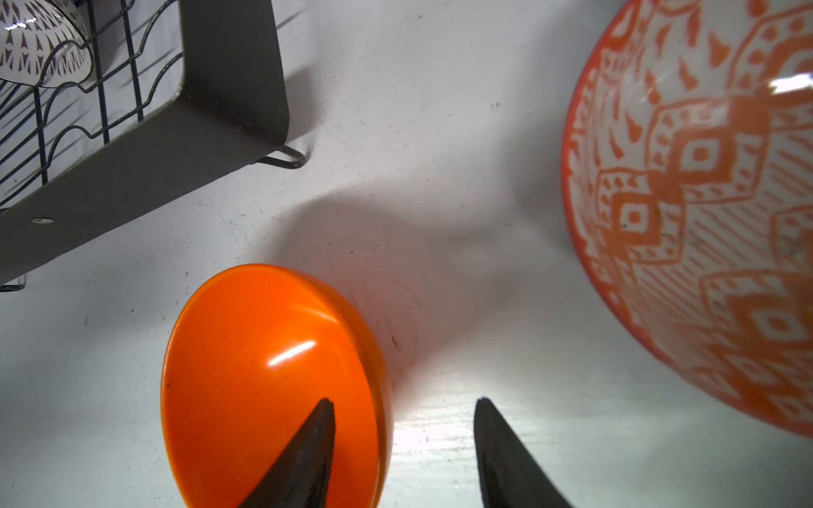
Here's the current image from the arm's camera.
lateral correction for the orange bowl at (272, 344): left
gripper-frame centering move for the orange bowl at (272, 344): left by 2.7 inches, then down by 0.9 inches
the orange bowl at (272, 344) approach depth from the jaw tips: 2.1 inches
